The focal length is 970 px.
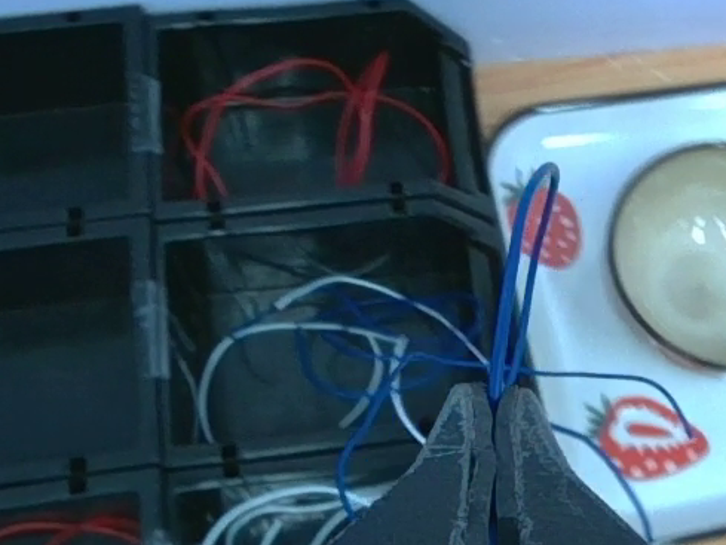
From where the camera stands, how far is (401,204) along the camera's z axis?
490 mm

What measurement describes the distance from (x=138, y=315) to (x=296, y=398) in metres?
0.107

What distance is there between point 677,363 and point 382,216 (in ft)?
0.620

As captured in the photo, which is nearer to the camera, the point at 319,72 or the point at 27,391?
the point at 27,391

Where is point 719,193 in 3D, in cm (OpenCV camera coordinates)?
(19.9, -4.4, 51.6)

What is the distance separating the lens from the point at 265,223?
0.485 m

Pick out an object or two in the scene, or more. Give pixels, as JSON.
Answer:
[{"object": "white cable", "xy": [318, 328]}, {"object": "blue cable", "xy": [509, 273]}]

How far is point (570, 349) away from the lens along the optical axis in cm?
53.2

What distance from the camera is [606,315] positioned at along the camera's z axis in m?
0.538

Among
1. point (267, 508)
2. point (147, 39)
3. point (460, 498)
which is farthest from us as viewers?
point (147, 39)

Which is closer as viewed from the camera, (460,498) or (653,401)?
(460,498)

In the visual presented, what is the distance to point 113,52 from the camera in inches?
21.52

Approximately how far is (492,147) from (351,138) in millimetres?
85

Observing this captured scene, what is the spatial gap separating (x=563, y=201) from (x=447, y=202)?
0.330ft

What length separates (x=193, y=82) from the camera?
56.2cm

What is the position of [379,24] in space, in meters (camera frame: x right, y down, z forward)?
(0.011, -0.137, 0.540)

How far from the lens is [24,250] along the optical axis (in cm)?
48.3

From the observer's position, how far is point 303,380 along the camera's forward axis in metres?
0.534
